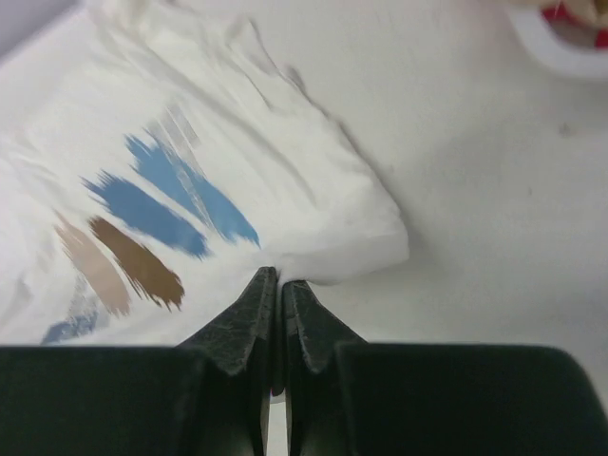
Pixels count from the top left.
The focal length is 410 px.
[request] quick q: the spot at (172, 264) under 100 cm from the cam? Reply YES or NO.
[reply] YES.
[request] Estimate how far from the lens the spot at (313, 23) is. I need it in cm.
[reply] Approximately 38.6 cm.
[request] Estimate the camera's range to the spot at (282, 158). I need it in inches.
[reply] Approximately 14.8 in.
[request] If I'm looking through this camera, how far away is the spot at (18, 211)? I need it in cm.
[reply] Approximately 50.7 cm.
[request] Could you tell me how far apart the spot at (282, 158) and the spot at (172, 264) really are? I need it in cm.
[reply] Approximately 15.5 cm.
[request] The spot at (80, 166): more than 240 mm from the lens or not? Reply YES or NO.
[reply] YES.
